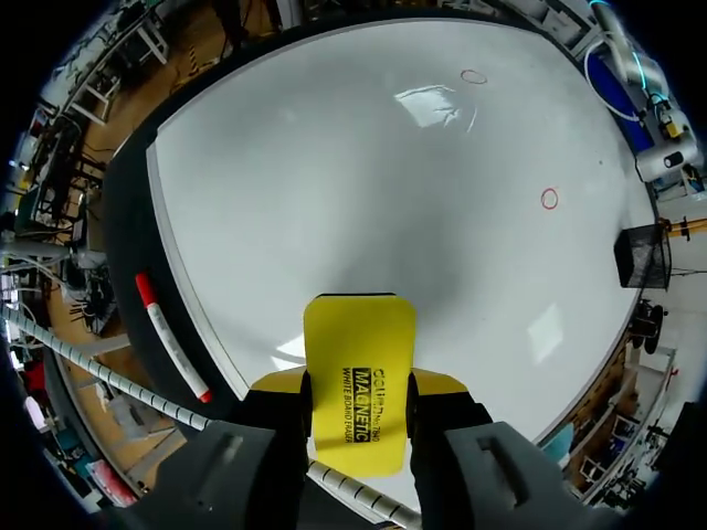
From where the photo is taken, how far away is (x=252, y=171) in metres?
0.169

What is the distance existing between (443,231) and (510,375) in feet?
0.494

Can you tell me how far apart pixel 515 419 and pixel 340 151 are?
0.311 metres

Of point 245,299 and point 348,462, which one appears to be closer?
point 348,462

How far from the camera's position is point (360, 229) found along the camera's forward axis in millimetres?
169

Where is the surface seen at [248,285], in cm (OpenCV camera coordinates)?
(-8.6, 1.2, 16.6)

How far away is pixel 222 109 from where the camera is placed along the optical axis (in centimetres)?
17.1

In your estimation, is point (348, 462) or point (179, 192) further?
point (179, 192)

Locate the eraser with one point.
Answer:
(359,381)

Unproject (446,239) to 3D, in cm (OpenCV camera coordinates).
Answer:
(6.8, -2.4, 17.1)

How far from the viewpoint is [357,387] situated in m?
0.088

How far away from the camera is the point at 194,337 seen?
16.7 centimetres

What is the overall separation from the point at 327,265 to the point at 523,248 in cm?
17.2

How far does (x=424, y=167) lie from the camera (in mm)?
172

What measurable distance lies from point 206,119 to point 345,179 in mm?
179

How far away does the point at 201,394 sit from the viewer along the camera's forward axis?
15.6 centimetres

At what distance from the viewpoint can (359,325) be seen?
9.1cm
